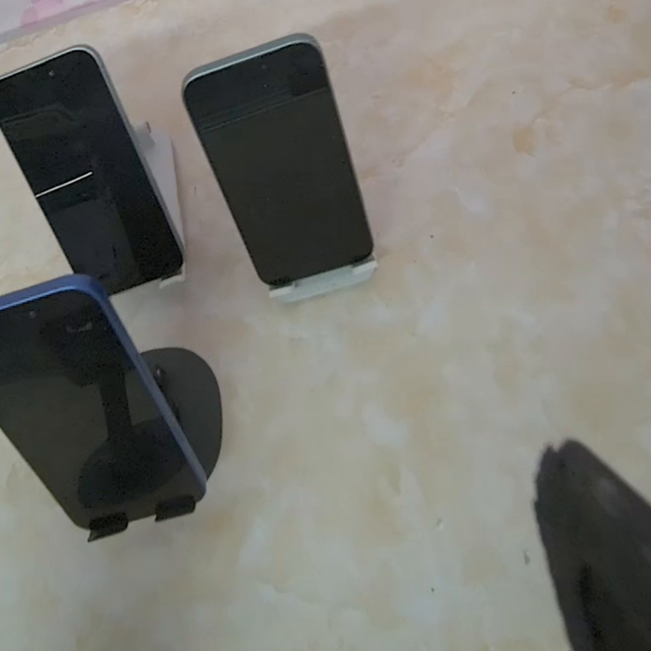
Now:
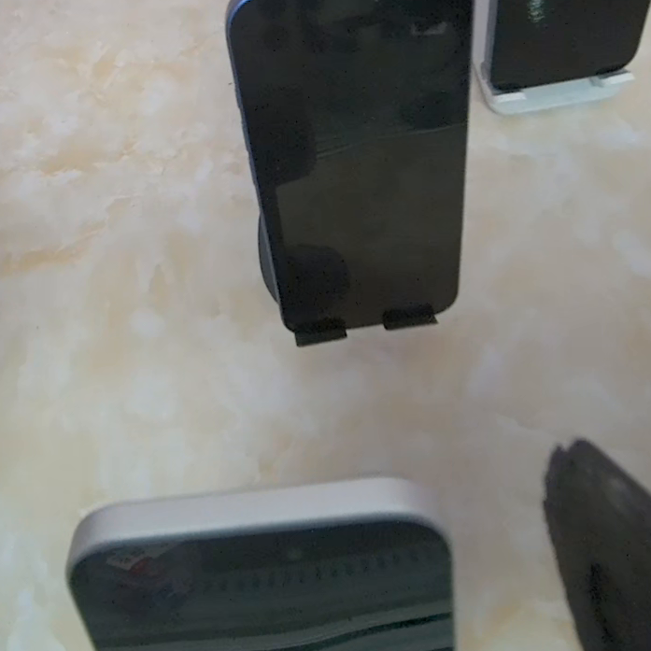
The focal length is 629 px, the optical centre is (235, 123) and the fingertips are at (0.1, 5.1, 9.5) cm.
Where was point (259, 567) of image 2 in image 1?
out of view
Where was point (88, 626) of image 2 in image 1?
out of view
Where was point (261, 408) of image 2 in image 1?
[82, 590]
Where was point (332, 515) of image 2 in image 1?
out of view
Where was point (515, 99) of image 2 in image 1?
[286, 292]
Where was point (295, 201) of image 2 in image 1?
[63, 430]
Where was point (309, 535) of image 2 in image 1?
out of view
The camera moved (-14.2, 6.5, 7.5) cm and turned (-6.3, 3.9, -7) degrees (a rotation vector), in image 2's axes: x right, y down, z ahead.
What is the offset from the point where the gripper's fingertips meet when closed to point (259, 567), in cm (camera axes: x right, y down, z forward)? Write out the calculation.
Same point in image 1: out of view, so can't triangulate
Estimated depth ≈ 11.2 cm
Right of the camera ≈ 0.4 cm
Down from the camera ≈ 7.4 cm
Offset = (right, down, depth) − fingertips = (0.4, 7.4, 11.2) − (0.1, 5.1, 9.5) = (0.3, 2.3, 1.7) cm
Is that point where the fingertips would close? no
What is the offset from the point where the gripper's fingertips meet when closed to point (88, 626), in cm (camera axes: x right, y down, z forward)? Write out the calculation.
Same point in image 1: out of view, so can't triangulate
Estimated depth ≈ 11.7 cm
Right of the camera ≈ -2.7 cm
Down from the camera ≈ 8.7 cm
Offset = (right, down, depth) − fingertips = (-2.7, 8.7, 11.7) − (0.1, 5.1, 9.5) = (-2.8, 3.6, 2.2) cm
Is that point where the fingertips would close? no
